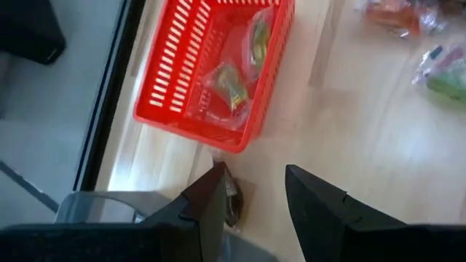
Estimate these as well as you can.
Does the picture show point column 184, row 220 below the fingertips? yes
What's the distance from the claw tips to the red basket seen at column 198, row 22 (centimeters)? 18.8 cm
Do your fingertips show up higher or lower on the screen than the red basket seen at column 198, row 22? lower
